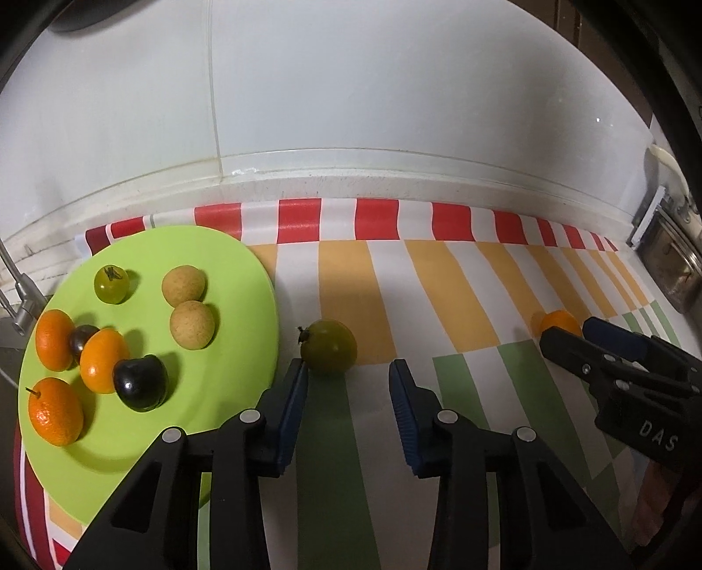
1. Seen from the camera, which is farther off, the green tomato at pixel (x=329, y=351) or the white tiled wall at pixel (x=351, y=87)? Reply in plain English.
Looks like the white tiled wall.
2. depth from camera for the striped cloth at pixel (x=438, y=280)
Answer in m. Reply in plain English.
Somewhere near 0.190 metres.
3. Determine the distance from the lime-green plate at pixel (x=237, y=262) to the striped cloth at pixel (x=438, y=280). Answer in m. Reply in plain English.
I'd say 0.141 metres.
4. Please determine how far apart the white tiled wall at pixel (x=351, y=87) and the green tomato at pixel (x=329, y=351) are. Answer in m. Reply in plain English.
Around 0.189 metres.
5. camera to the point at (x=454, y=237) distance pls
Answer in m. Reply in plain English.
The camera is 0.231 metres from the point at (x=454, y=237).
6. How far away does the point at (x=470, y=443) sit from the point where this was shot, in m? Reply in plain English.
I'd say 0.062 metres.
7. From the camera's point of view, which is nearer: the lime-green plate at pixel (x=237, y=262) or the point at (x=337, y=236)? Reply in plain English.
The lime-green plate at pixel (x=237, y=262) is closest.
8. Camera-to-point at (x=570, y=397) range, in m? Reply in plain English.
0.127 metres or so.
